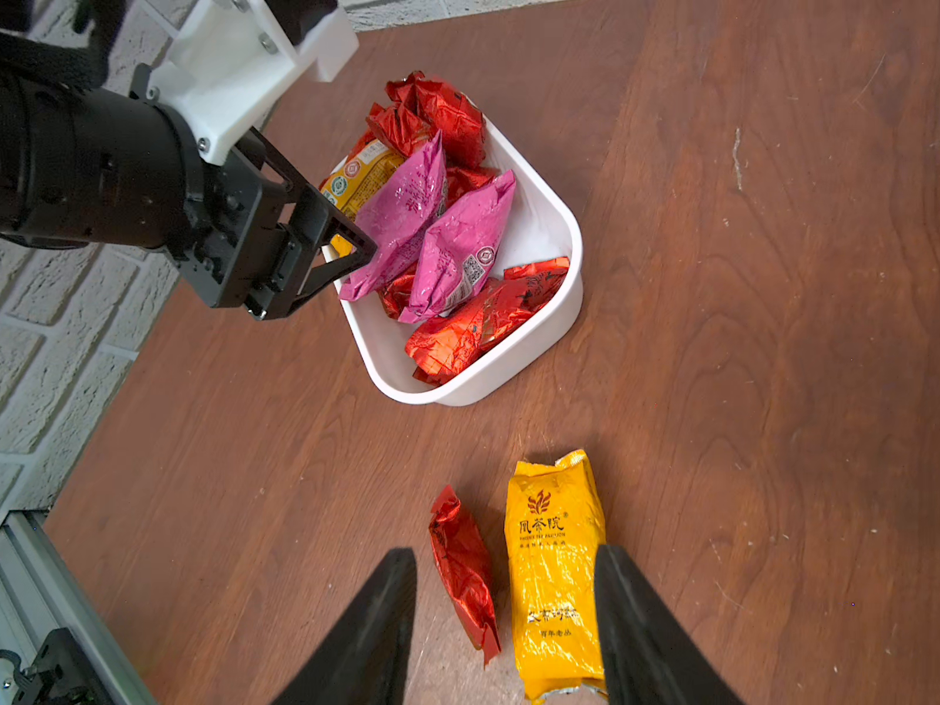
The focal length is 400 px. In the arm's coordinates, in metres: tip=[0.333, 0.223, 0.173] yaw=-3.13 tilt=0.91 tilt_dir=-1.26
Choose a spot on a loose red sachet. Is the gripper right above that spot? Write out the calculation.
Loose red sachet: pixel (465, 574)
Where the gripper would land: (608, 544)
Gap right in the picture ≈ -0.070 m
Gap up in the picture ≈ -0.013 m
Picture right, in the arm's axes = (cos(yaw), sin(yaw)) = (cos(-3.13), sin(-3.13)) = (-1.000, -0.012)
Picture up, in the arm's axes = (-sin(yaw), cos(yaw)) = (0.012, -1.000)
Move = gap right × picture right + gap up × picture up = -0.070 × (-1.000, -0.012) + (-0.013) × (0.012, -1.000) = (0.070, 0.014) m
Target = tip + move = (0.333, 0.223) + (0.070, 0.014) = (0.403, 0.237) m
Distance to move = √(0.070² + 0.014²) = 0.071 m
Lined up (within 0.02 m)? 0.071 ≥ 0.02, so no
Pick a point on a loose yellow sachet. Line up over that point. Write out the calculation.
Loose yellow sachet: pixel (551, 566)
Where the gripper would land: (608, 544)
Gap right in the picture ≈ -0.025 m
Gap up in the picture ≈ -0.009 m
Picture right, in the arm's axes = (cos(yaw), sin(yaw)) = (cos(-3.13), sin(-3.13)) = (-1.000, -0.012)
Picture up, in the arm's axes = (-sin(yaw), cos(yaw)) = (0.012, -1.000)
Move = gap right × picture right + gap up × picture up = -0.025 × (-1.000, -0.012) + (-0.009) × (0.012, -1.000) = (0.025, 0.009) m
Target = tip + move = (0.333, 0.223) + (0.025, 0.009) = (0.358, 0.232) m
Distance to move = √(0.025² + 0.009²) = 0.027 m
Lined up before moving (within 0.02 m)? 0.027 ≥ 0.02, so no
